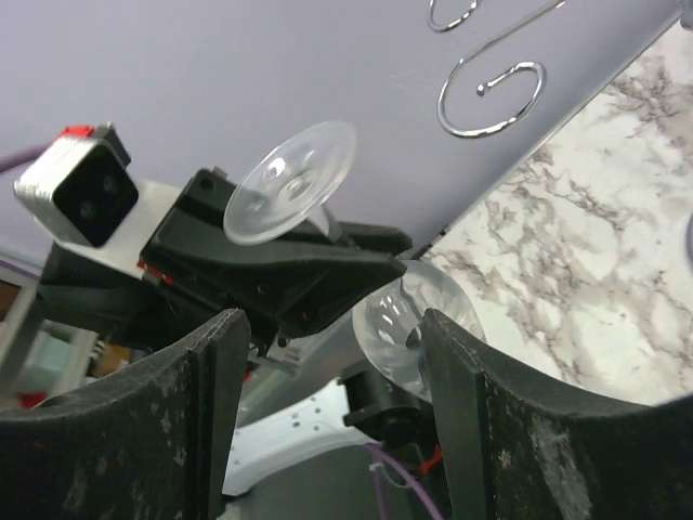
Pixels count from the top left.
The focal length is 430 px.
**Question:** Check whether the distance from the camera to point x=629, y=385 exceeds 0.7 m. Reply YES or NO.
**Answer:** NO

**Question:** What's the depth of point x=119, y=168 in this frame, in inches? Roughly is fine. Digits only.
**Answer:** 8

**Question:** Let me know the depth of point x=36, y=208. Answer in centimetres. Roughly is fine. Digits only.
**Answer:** 19

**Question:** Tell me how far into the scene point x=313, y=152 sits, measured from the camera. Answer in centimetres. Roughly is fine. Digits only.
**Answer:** 18

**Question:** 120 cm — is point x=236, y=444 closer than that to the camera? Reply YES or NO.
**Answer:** YES

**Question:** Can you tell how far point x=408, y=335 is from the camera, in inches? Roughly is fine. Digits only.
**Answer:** 9

